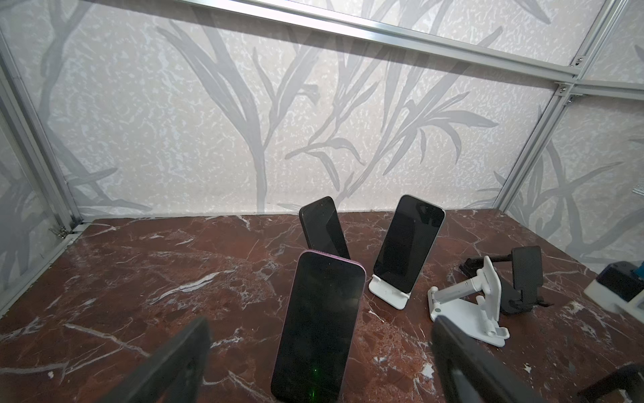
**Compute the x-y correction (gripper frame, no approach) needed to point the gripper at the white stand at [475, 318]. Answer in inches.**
It's 10 inches right and 10 inches down.

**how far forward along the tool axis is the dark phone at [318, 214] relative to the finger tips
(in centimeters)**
Roughly 22 centimeters ahead of the tips.

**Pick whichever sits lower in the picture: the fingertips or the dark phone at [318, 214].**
The fingertips are lower in the picture.

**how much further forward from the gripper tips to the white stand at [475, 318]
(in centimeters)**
That'd be 19 centimeters.

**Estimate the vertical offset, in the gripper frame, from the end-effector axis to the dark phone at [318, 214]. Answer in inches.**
It's 3 inches down in the gripper's frame.

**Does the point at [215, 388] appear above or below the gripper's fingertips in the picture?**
The point at [215, 388] appears below the gripper's fingertips in the picture.

